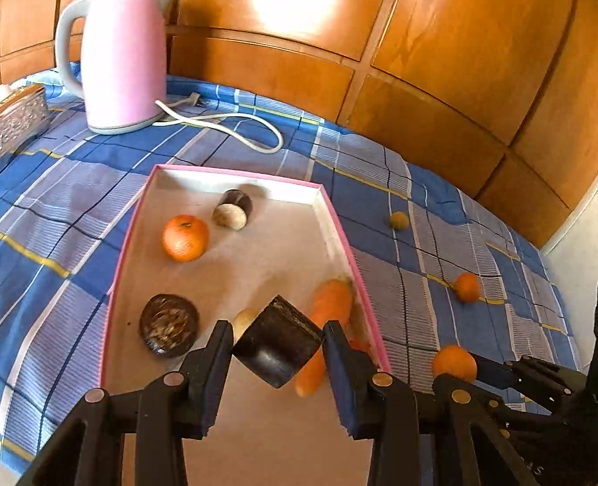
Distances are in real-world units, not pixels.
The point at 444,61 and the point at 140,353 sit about 24.2 in from each other.
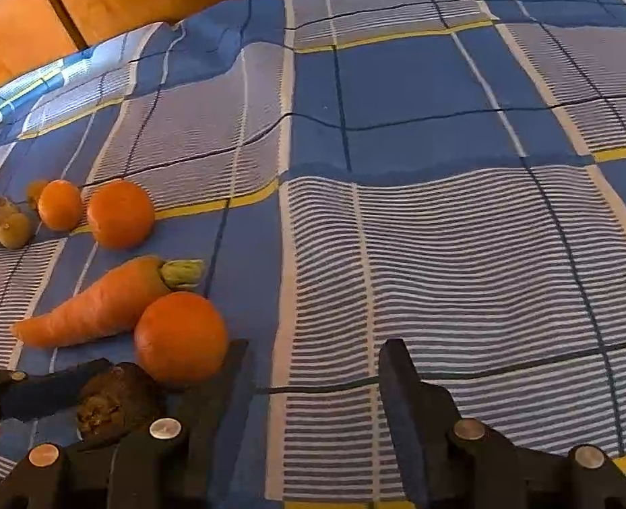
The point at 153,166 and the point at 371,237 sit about 6.9 in from each other.
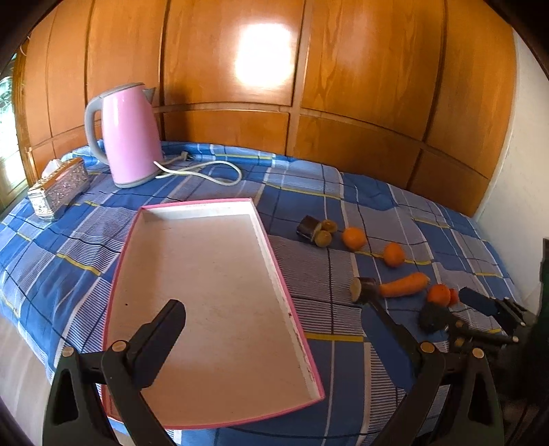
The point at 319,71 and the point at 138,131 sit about 17.4 in from each other.
